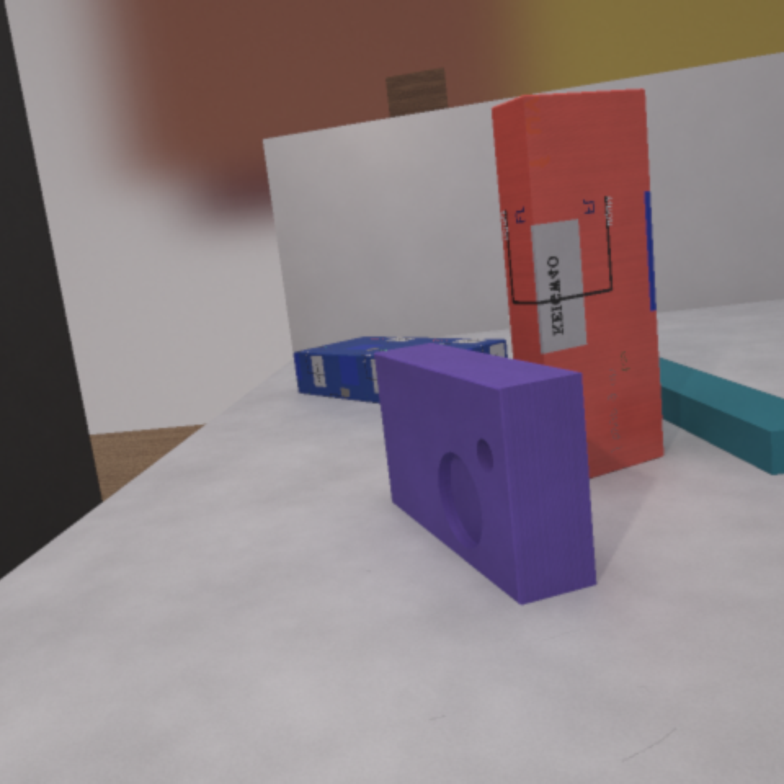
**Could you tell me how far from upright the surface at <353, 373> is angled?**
0 deg

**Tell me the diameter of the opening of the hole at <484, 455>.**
0.4 inches

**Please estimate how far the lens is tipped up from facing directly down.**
79 deg

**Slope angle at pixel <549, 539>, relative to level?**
90 deg

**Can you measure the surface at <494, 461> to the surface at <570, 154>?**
6.0 inches

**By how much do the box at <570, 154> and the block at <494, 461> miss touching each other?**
1.4 inches

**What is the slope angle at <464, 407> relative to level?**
90 deg

